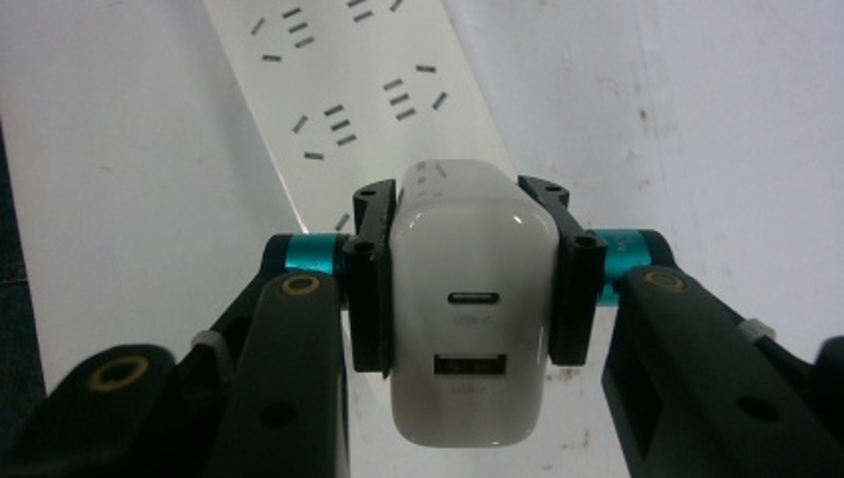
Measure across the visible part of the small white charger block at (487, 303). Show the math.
Physical span: about 2.4 cm
Edge pixels: (395, 303), (550, 303)
Apparent span = 550 - 395 = 155 px
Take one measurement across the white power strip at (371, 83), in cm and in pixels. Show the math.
Physical span: about 8.4 cm
Edge pixels: (261, 130), (459, 46)
Apparent span = sqrt((459 - 261)^2 + (130 - 46)^2) = 215 px
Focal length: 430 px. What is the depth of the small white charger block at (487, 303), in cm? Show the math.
Depth = focal length * physical span / apparent span = 430 * 2.4 / 155 = 6.7 cm
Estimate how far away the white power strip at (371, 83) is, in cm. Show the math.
Depth = focal length * physical span / apparent span = 430 * 8.4 / 215 = 16.8 cm
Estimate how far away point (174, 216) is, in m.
0.199
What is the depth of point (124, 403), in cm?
4.1
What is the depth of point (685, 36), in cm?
19.7
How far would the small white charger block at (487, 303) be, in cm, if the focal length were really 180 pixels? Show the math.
Depth = focal length * physical span / apparent span = 180 * 2.4 / 155 = 2.8 cm
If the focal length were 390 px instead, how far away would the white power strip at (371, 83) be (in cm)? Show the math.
Depth = focal length * physical span / apparent span = 390 * 8.4 / 215 = 15.2 cm
